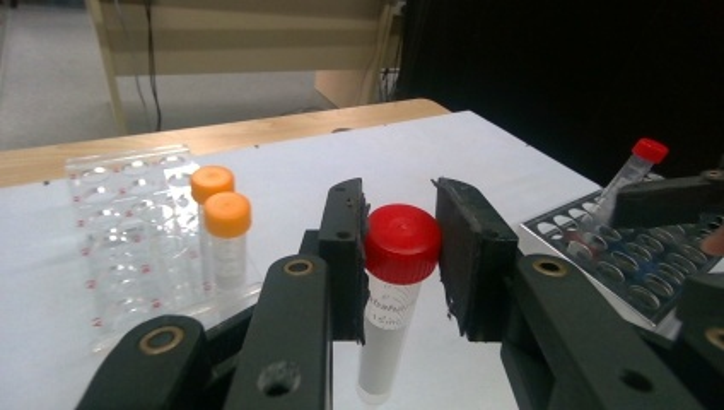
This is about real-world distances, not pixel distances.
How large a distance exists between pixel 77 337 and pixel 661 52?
1172 millimetres

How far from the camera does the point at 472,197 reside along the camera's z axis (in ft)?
0.298

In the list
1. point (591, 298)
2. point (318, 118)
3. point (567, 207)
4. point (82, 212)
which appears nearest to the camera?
point (591, 298)

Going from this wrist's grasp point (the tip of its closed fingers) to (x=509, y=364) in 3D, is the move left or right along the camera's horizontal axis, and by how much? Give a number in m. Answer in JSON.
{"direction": "right", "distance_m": 0.020}

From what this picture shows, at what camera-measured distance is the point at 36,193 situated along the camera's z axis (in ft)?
1.044

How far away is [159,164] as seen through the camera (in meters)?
0.266

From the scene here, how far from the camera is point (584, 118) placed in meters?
1.047

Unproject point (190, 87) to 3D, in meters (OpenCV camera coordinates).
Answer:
(-0.983, -0.672, 2.116)

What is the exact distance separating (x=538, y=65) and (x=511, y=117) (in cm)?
18.1

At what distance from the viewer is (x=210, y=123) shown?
182.6 centimetres

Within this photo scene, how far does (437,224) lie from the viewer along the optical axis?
0.099m

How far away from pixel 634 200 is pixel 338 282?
180 millimetres

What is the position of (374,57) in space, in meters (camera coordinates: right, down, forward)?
(0.063, -0.714, 1.789)

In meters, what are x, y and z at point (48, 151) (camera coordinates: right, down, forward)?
(-0.338, -0.058, 0.397)

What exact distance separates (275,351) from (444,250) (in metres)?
0.055

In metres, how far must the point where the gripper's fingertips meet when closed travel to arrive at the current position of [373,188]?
0.304

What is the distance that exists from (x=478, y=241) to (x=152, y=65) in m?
1.559

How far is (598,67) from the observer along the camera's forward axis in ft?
3.242

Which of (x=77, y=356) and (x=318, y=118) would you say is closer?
(x=77, y=356)

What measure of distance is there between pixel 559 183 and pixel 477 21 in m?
1.024

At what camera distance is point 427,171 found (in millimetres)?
466

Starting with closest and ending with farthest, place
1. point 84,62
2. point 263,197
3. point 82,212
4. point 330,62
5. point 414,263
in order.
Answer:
point 414,263
point 82,212
point 263,197
point 330,62
point 84,62

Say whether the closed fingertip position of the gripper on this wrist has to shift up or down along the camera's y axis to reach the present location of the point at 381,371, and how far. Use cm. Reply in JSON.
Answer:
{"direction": "down", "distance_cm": 5.6}

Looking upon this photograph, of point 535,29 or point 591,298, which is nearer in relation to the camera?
point 591,298

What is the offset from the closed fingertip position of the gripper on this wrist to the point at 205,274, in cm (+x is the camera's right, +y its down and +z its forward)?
(-9.3, 3.5, 8.6)

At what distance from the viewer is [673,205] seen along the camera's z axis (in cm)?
18.2

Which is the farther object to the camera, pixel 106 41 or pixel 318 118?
pixel 106 41
